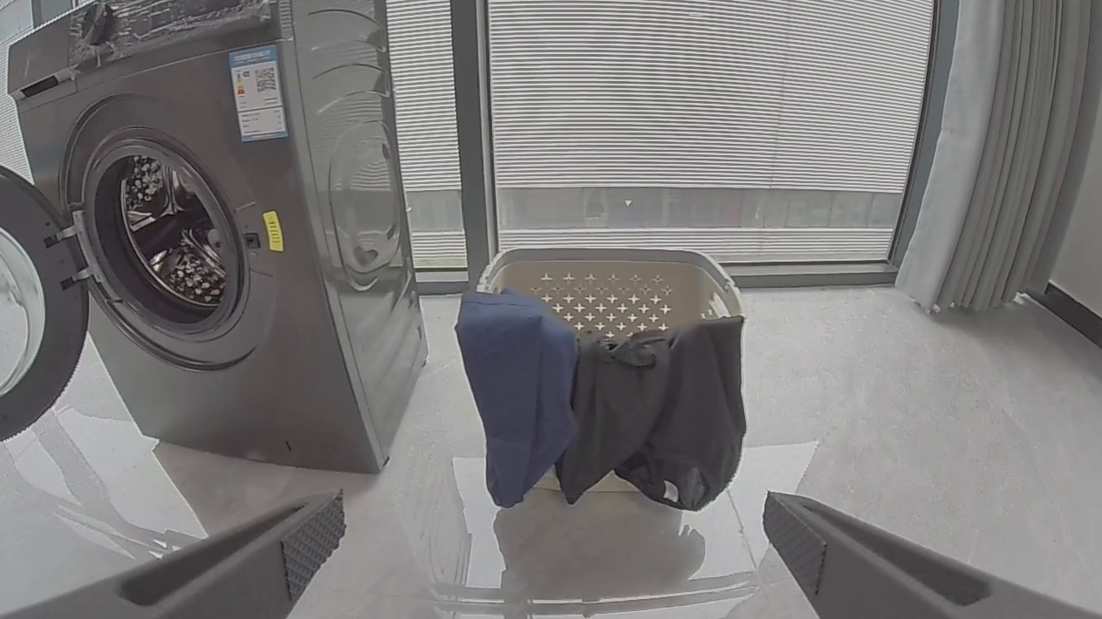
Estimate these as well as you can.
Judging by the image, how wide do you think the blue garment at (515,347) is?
127 mm

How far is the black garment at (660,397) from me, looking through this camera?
559 mm

